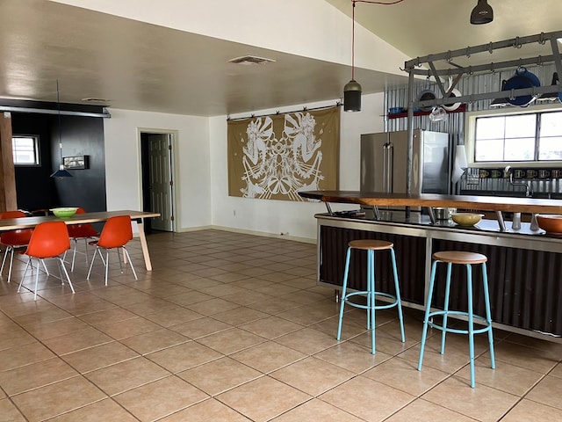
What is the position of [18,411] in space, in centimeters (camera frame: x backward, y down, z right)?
(-250, 112, -147)

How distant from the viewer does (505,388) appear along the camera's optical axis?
2.75 meters

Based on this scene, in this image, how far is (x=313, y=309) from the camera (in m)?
4.30

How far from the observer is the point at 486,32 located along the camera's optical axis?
465cm

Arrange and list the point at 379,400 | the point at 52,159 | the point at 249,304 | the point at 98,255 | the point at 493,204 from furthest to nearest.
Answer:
the point at 52,159, the point at 98,255, the point at 249,304, the point at 493,204, the point at 379,400

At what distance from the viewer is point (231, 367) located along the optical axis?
3.05 m

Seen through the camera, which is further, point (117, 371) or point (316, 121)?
point (316, 121)

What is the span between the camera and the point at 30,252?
4.78 m

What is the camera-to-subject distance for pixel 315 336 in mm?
3605

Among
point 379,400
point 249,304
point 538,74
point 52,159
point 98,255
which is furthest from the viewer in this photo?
point 52,159

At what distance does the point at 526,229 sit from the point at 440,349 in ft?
3.65

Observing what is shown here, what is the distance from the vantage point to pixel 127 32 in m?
3.82

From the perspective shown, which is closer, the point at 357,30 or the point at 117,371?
the point at 117,371

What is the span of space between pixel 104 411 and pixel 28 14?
2900 mm

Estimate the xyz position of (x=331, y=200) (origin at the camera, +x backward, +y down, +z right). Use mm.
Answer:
(-4137, -93, 465)

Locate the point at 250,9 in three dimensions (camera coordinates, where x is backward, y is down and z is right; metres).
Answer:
(-4.19, -1.88, -0.28)

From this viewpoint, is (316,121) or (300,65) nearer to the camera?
(300,65)

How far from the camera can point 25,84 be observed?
6145mm

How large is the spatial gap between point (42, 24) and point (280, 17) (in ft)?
6.89

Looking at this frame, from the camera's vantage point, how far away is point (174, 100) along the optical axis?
25.1 ft

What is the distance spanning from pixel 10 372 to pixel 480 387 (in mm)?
3049

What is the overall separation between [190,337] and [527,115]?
4.83 meters

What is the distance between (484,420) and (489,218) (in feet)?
10.9
